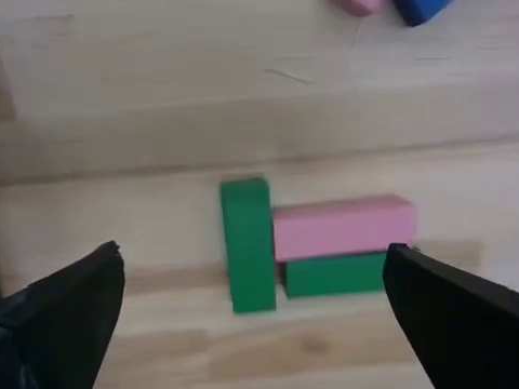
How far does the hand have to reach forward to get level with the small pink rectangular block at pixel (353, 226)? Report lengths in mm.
68 millimeters
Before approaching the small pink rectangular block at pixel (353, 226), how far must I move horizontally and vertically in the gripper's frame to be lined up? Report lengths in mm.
Right 56 millimeters, then down 20 millimeters
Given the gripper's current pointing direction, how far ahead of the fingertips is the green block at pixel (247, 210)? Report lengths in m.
0.068 meters
